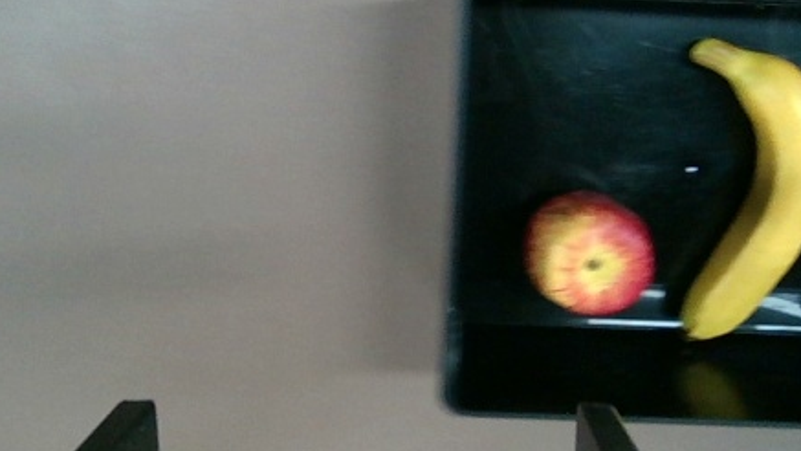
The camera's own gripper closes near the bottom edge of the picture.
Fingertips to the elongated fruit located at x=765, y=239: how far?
roughly 35.3 cm
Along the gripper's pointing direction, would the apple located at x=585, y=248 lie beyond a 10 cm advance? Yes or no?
yes
